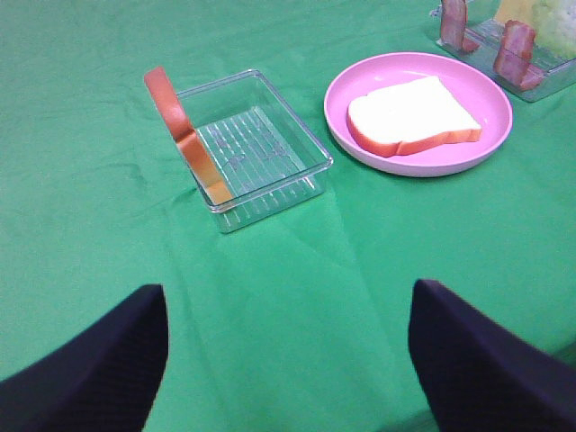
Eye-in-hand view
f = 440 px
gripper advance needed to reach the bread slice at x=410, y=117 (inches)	15.9
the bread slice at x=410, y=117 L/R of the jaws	right
